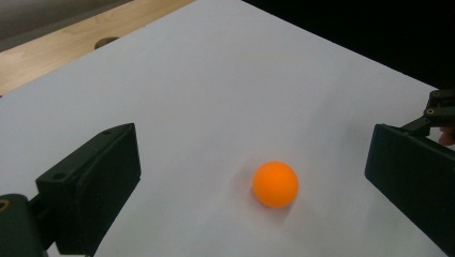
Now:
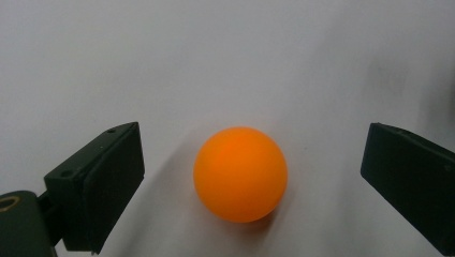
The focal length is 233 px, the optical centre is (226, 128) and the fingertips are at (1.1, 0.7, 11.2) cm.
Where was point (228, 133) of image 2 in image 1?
[270, 163]
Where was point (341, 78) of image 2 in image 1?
[331, 135]
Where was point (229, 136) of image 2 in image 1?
[271, 165]
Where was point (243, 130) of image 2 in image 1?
[277, 162]
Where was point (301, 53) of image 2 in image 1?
[306, 117]
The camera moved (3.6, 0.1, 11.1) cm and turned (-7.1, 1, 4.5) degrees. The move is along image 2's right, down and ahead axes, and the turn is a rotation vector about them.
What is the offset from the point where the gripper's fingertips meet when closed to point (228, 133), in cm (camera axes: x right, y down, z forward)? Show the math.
In image 1: (270, 163)
Lens distortion: small
With the camera's turn undone = (270, 163) rotated by (7.1, -1, -4.5) degrees = (267, 130)
Disparity in x = 267 − 228 = 39 px
Pixels from centre = 267 − 226 = 41 px
Depth = (focal length × move right − pixels from centre × move ahead) ÷ disparity = (233 × 3.6 − 41 × 11.1) ÷ 39 = (838.8 − 455.1) ÷ 39 = 383.7 ÷ 39 = 9.8 cm
Right of the camera = (x − centre x) × depth ÷ focal length = (228 − 226) × 9.8 ÷ 233 = 0.1 cm
Down from the camera = (y − centre y) × depth ÷ focal length = (133 − 128) × 9.8 ÷ 233 = 0.2 cm
Offset = (right, down, depth) − fingertips = (0.1, 0.2, 9.8) − (1.1, 0.7, 11.2) = (-1.0, -0.5, -1.4) cm
Between the fingers? yes
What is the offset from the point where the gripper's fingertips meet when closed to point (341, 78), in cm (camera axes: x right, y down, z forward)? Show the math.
In image 1: (331, 135)
Lens distortion: small
With the camera's turn undone = (331, 135) rotated by (7.1, -1, -4.5) degrees = (326, 98)
Disparity in y = 98 − 78 = 20 px
Pixels from centre = 98 − 128 = -30 px
Depth = (focal length × move down − pixels from centre × move ahead) ÷ disparity = (233 × 0.1 − (-30) × 11.1) ÷ 20 = (23.3 − (-333)) ÷ 20 = 356.3 ÷ 20 = 17.8 cm
Right of the camera = (x − centre x) × depth ÷ focal length = (341 − 226) × 17.8 ÷ 233 = 8.8 cm
Down from the camera = (y − centre y) × depth ÷ focal length = (78 − 128) × 17.8 ÷ 233 = -3.8 cm
Offset = (right, down, depth) − fingertips = (8.8, -3.8, 17.8) − (1.1, 0.7, 11.2) = (7.7, -4.5, 6.6) cm
Between the fingers? no
